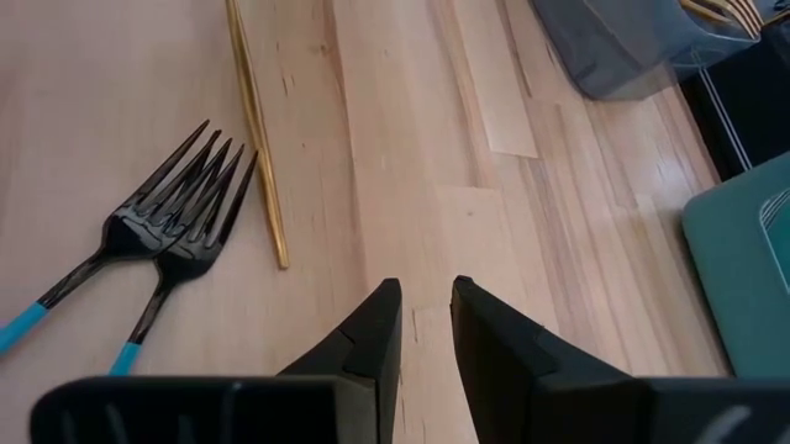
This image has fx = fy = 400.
Input: Is the light blue handle at (x=31, y=313) higher or lower than the gripper's aim point in the wrist camera, and by what distance?
Output: 0.4 inches down
Input: Relative to my fingertips, how far to the side is the long gold handle at (x=245, y=73)?
Output: 3.2 inches to the left
Input: What's the distance from my viewpoint to the light blue handle at (x=31, y=313)?
Output: About 4.6 inches
Input: sideways move needed to align with the dark fork at (x=185, y=260)?
Output: 3.4 inches to the left
